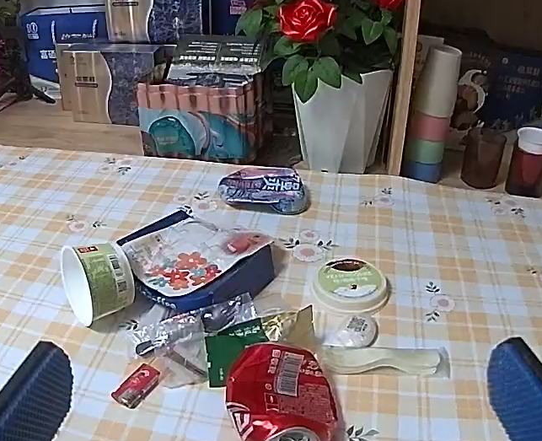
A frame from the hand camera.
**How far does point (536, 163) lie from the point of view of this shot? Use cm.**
Approximately 78.3 cm.

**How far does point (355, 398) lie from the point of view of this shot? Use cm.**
Approximately 45.6 cm.

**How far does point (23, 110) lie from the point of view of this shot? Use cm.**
Approximately 113.5 cm.

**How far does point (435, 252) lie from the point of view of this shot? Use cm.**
Approximately 65.0 cm.

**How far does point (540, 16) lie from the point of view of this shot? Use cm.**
Approximately 90.7 cm.

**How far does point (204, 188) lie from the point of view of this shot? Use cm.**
Approximately 77.7 cm.

